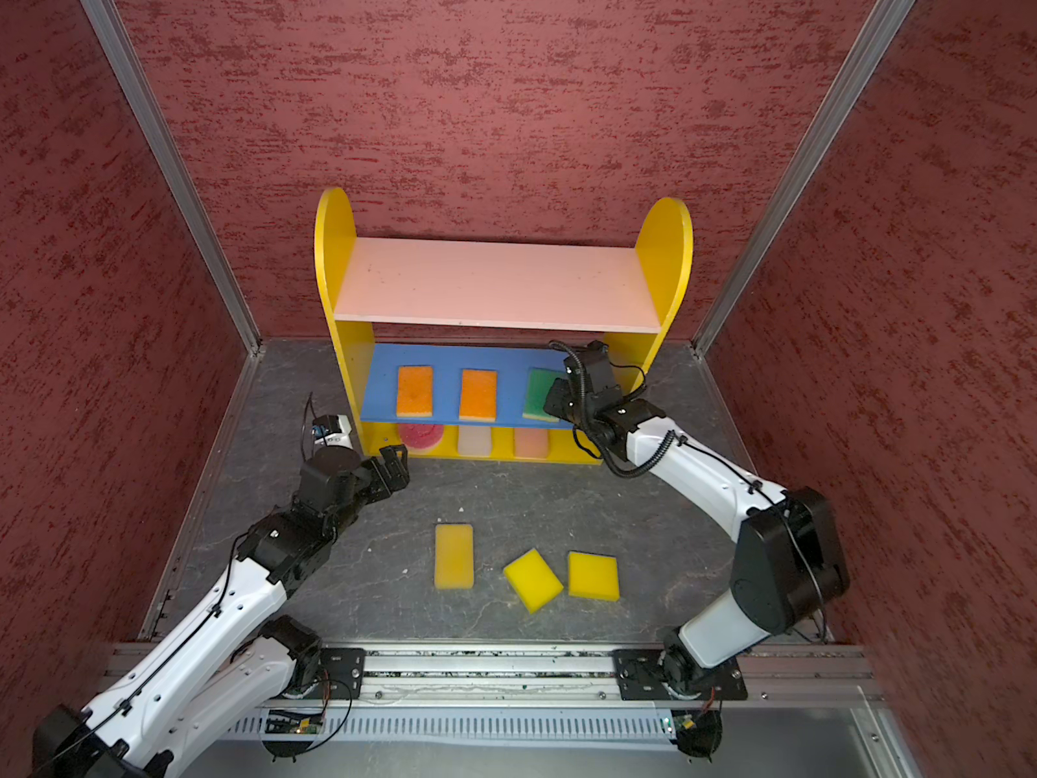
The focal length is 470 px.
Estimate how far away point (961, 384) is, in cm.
63.1
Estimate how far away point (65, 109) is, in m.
0.676
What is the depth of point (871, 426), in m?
0.763
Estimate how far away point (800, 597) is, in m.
0.453
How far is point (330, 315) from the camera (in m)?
0.702
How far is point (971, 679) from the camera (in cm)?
61.1
